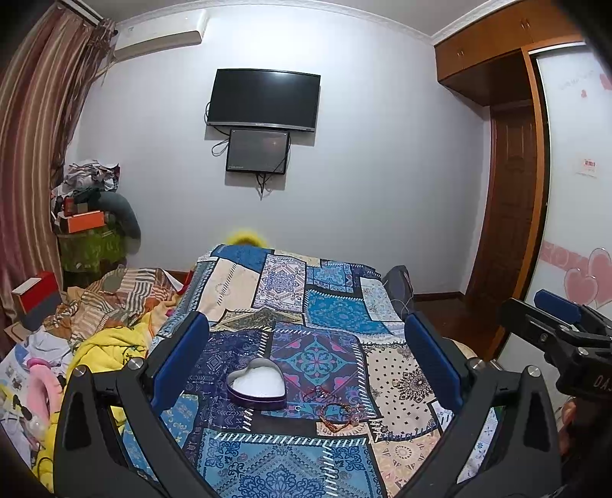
Now find how far the purple heart-shaped tin seen at <256, 387> is from the TV seen at <264, 99>.
1.55 m.
What's the camera depth reading for the purple heart-shaped tin seen at <256, 387>?
0.32 m.
Tell me the distance between the camera and the TV seen at <264, 99>.
1.30 m.
Depth ordering question: pixel <332, 253> in front of pixel <248, 167> relative to the camera?
Nope.
